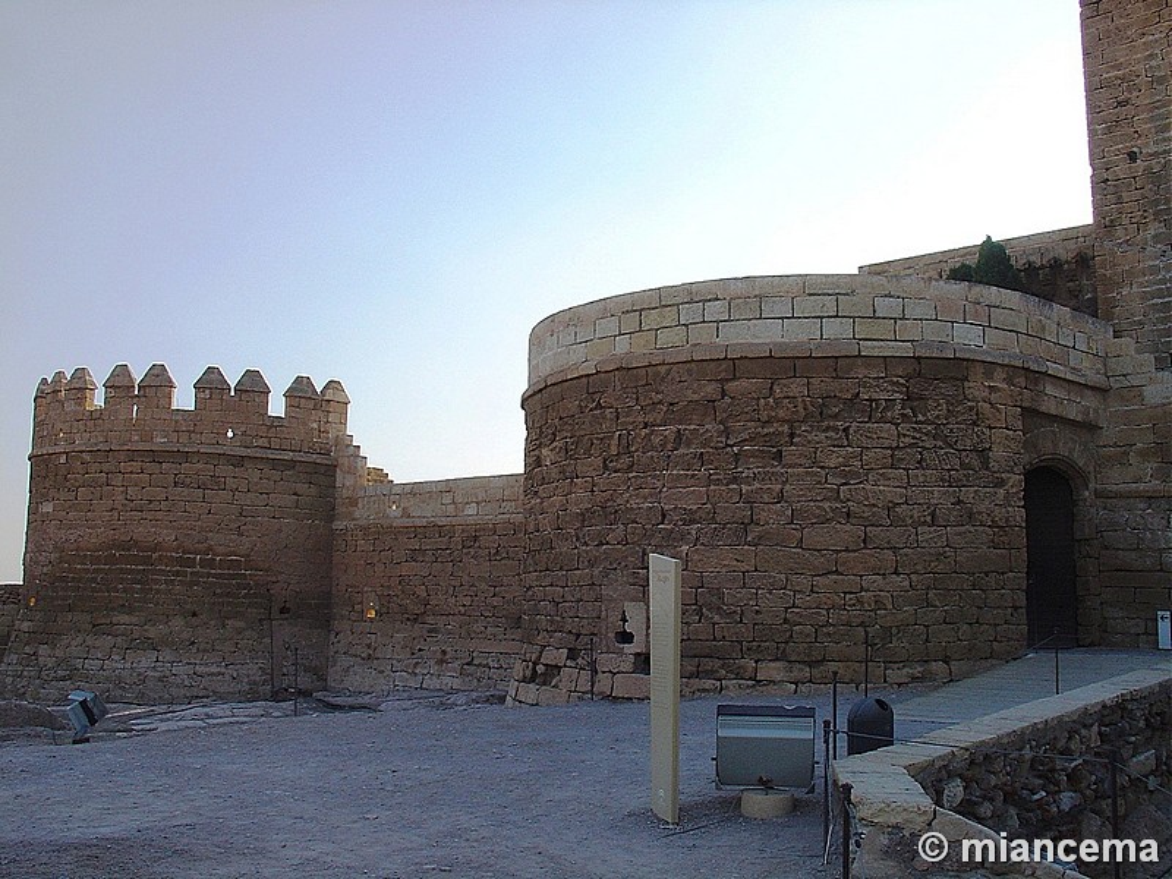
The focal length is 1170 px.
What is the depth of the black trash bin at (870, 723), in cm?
660.2
